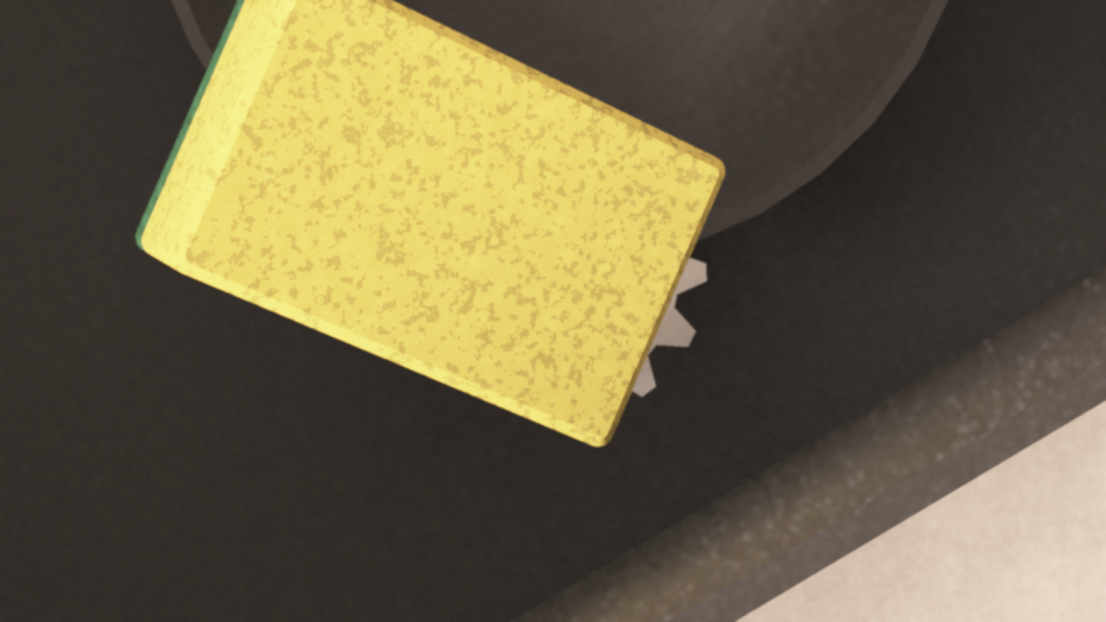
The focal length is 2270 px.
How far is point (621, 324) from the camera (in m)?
0.42
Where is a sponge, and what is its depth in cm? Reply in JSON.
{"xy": [433, 206], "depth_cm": 40.1}
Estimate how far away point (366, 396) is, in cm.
53.0
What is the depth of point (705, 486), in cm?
52.9
